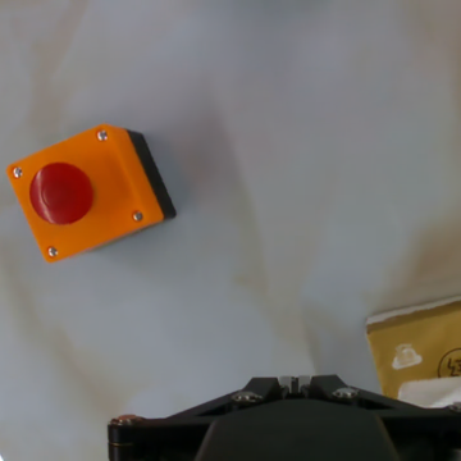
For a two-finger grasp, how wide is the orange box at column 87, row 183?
0.095 metres

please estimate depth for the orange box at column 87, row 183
0.368 metres

